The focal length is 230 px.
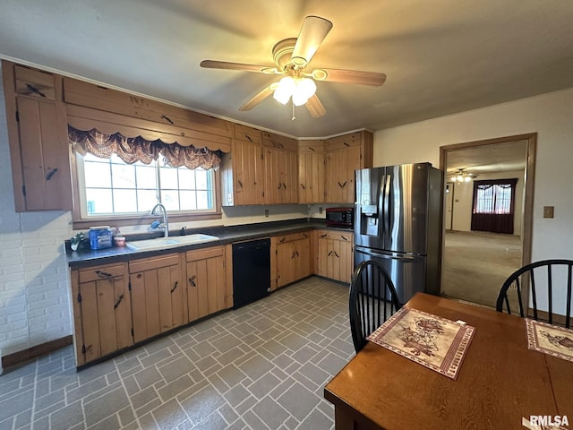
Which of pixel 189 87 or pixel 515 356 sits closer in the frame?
pixel 515 356

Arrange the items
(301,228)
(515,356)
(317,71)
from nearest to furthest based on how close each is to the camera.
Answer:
(515,356)
(317,71)
(301,228)

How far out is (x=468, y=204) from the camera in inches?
376

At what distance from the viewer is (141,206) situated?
2.68m

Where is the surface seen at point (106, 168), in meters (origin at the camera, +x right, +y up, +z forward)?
(-1.90, 0.49, 2.46)

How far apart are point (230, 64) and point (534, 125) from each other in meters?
3.26

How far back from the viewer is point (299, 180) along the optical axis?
4055 millimetres

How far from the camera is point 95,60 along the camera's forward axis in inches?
71.6

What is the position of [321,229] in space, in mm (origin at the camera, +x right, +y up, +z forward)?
(586, -245, 3850)

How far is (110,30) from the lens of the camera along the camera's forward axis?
1502 mm

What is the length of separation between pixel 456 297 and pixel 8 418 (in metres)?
4.50

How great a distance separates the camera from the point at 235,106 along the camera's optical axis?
2.72m

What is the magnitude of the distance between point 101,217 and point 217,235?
123 cm

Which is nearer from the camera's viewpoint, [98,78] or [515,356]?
[515,356]

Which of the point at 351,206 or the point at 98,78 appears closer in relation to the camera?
the point at 98,78

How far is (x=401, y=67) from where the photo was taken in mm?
1940

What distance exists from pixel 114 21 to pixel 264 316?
111 inches

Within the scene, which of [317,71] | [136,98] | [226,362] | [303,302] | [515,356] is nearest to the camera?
[515,356]

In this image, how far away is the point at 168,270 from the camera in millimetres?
2326

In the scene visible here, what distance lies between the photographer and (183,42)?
1.62 meters

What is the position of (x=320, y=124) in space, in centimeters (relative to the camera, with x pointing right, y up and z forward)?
(50, 132, 337)

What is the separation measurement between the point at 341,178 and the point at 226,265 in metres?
2.27

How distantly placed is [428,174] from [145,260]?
122 inches
